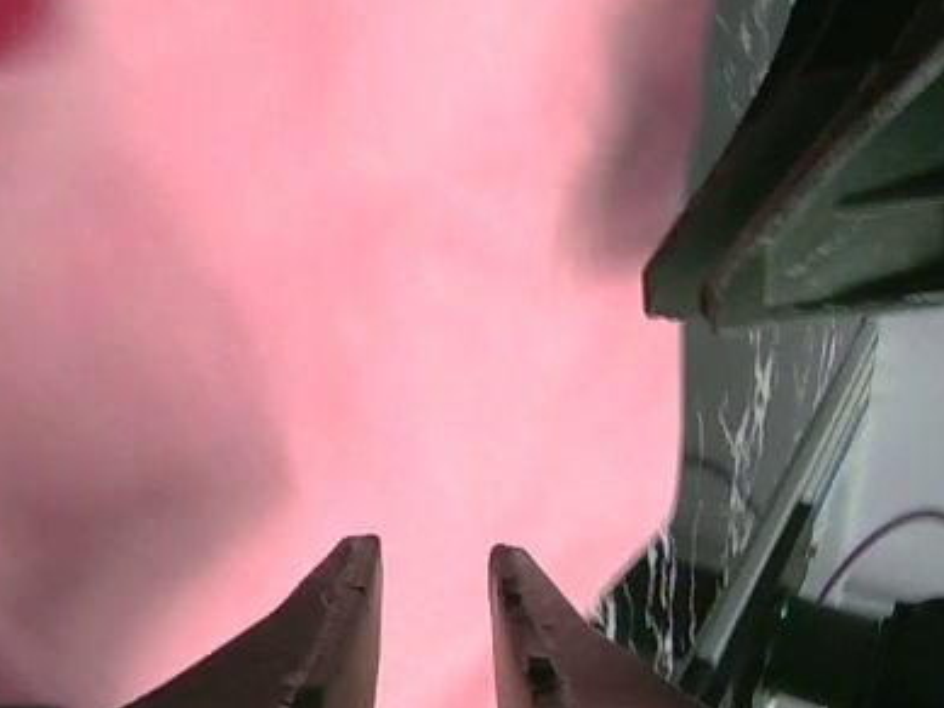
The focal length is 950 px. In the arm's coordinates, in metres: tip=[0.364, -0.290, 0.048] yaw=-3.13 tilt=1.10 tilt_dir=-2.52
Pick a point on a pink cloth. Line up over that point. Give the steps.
Pink cloth: pixel (156, 229)
Where the gripper would land: (258, 521)
Offset right in the picture ≈ -0.016 m
Offset up in the picture ≈ 0.051 m
Picture right, in the arm's axes = (cos(yaw), sin(yaw)) = (cos(-3.13), sin(-3.13)) = (-1.000, -0.012)
Picture up, in the arm's axes = (-sin(yaw), cos(yaw)) = (0.012, -1.000)
Move = offset right × picture right + offset up × picture up = -0.016 × (-1.000, -0.012) + 0.051 × (0.012, -1.000) = (0.017, -0.051) m
Target = tip + move = (0.364, -0.290) + (0.017, -0.051) = (0.381, -0.341) m
Distance to move = √(0.017² + (-0.051)²) = 0.054 m
Lined up to begin with (within 0.02 m)? 0.054 ≥ 0.02, so no
